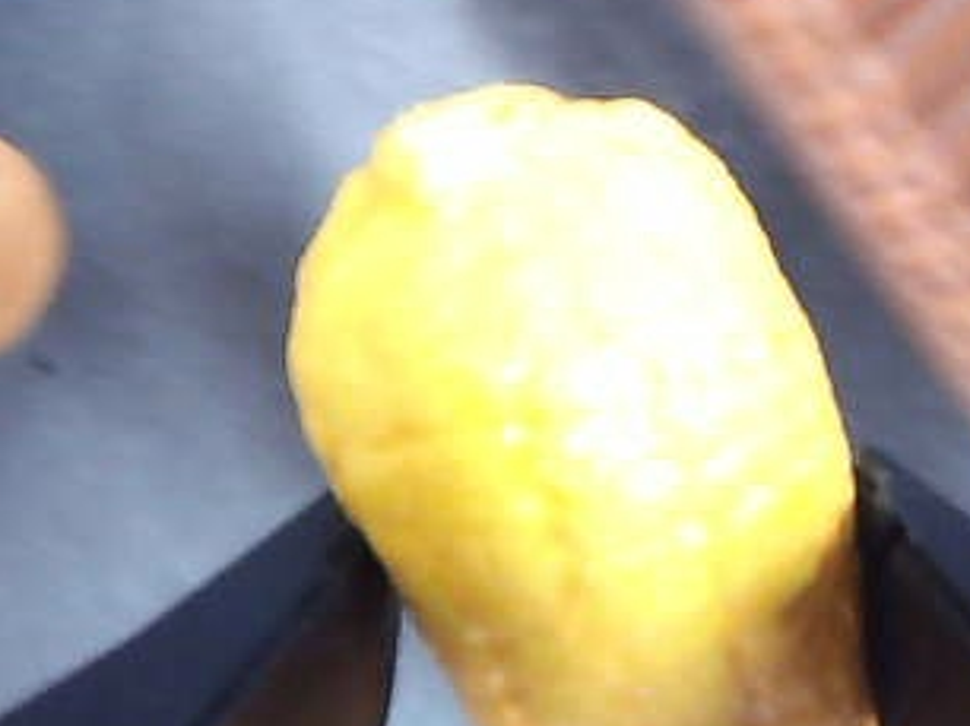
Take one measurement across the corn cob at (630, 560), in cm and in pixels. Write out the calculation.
Physical size ≈ 4.4 cm
Endpoints: (439, 656), (850, 451)
Apparent size = sqrt((850 - 439)^2 + (656 - 451)^2) = 459 px
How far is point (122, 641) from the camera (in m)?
0.119
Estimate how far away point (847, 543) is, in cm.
14.5
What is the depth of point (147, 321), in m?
0.353
